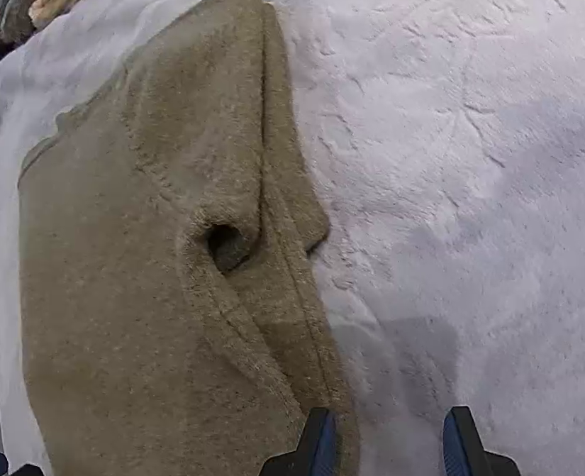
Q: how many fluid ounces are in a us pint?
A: there are 16 us fluid ounces in a us pint.
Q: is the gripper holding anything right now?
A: no, it looks empty
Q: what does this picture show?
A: a brownish-olive piece of clothing or cloth lies partly folded on a pale, wrinkled fabric surface, with dark gripper tips poking in at the bottom.
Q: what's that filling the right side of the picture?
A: pale, wrinkled fabric
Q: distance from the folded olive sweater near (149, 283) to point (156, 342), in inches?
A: 1.0
